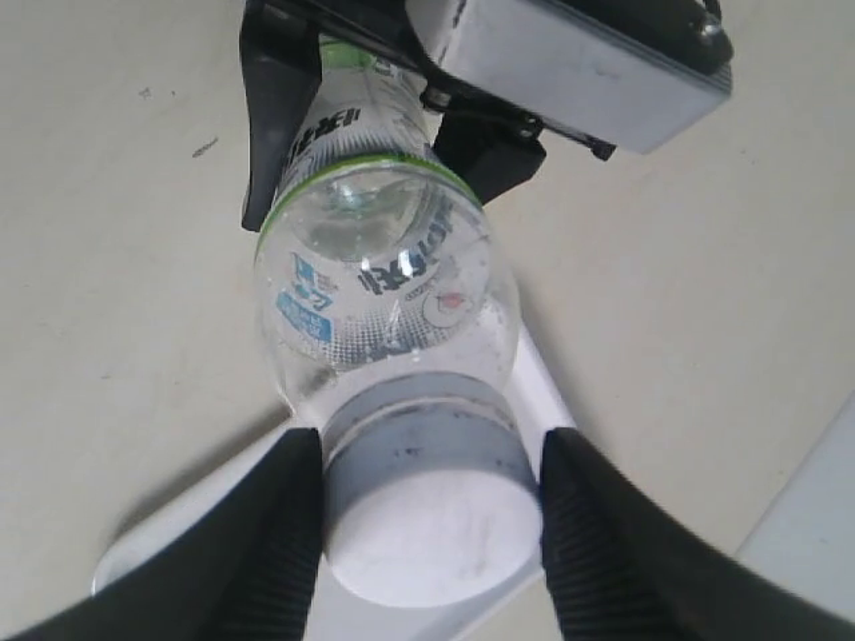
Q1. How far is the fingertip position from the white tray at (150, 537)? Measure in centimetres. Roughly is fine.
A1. 27

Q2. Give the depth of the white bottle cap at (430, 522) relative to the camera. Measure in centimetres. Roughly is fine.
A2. 9

